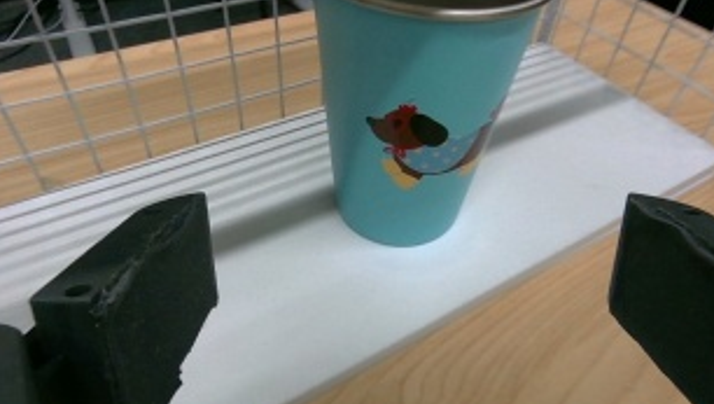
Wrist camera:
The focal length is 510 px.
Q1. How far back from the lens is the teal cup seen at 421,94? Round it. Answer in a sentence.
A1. It's 0.17 m away.

